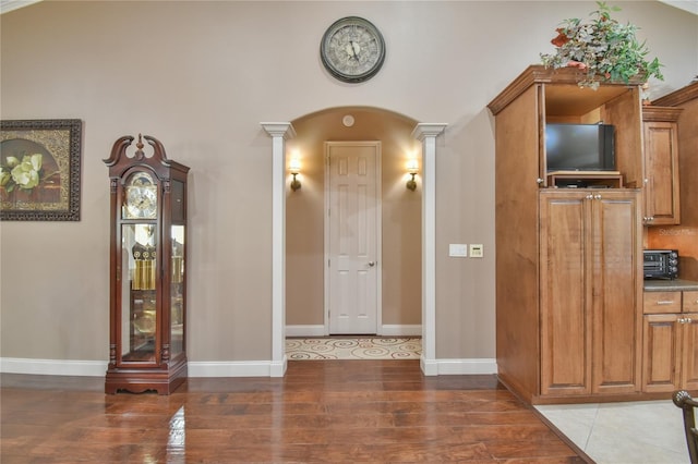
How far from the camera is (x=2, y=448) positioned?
222cm

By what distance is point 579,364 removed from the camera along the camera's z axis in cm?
267

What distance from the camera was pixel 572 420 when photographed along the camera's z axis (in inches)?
98.3

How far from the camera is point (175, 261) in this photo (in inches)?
123

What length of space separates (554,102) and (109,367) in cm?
445

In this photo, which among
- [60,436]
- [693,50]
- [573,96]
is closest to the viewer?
[60,436]

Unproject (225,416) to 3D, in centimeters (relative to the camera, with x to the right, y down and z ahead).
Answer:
(-91, 135, 258)

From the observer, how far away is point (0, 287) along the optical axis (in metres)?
3.39

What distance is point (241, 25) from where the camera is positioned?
131 inches

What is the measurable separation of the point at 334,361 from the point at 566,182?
2.76 meters

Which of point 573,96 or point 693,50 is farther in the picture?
point 693,50

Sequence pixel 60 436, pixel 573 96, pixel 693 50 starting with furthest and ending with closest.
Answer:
1. pixel 693 50
2. pixel 573 96
3. pixel 60 436

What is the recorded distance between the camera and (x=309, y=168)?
4.78 m

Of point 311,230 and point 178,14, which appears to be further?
point 311,230

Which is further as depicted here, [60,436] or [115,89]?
[115,89]

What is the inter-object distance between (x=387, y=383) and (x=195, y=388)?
1.68m

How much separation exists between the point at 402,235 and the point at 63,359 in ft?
12.8

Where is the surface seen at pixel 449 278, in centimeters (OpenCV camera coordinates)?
(97, 45, 339)

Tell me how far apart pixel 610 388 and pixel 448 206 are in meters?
1.91

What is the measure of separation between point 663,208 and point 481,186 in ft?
5.19

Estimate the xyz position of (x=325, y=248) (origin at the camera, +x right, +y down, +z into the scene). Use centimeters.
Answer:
(-32, 23, 478)

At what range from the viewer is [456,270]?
11.1ft

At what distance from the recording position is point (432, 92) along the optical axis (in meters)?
3.39
